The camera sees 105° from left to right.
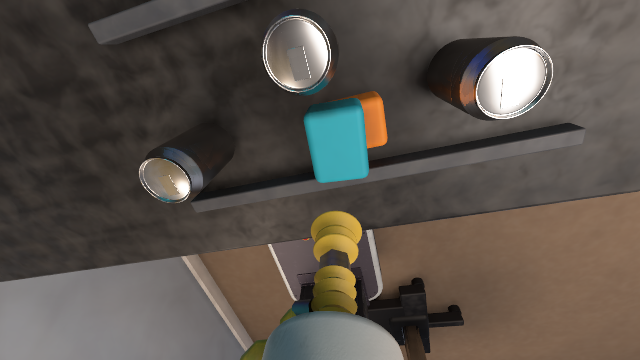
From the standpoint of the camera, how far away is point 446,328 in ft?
5.652

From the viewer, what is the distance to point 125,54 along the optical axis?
32.1cm

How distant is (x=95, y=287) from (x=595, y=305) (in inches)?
104.02

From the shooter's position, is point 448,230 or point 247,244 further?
point 448,230

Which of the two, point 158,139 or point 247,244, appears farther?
point 247,244

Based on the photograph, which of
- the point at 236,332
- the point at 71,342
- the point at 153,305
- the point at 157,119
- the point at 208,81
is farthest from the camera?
the point at 236,332

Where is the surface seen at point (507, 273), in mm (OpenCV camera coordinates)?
(1083, 540, 1441)

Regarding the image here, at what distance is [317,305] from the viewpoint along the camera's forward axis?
3.33 inches

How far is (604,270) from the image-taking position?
1.377m

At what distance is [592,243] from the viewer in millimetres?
1299

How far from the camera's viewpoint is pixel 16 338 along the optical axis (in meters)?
0.772

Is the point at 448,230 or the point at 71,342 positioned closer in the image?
the point at 71,342

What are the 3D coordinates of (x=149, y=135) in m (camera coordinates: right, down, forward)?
(-0.255, -0.067, 0.373)

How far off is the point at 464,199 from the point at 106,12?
539 millimetres

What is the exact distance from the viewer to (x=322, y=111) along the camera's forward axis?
0.241 metres

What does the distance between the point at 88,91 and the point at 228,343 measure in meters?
1.907

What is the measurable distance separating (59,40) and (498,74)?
1.633ft

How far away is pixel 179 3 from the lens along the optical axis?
10.47 inches

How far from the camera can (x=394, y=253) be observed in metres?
1.434

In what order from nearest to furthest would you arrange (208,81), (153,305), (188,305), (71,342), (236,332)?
(208,81)
(71,342)
(153,305)
(188,305)
(236,332)

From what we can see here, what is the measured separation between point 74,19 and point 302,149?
320mm

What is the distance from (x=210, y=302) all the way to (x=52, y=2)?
172.9 cm

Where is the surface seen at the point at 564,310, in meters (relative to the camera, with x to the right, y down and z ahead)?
(1.519, 0.811, 1.550)
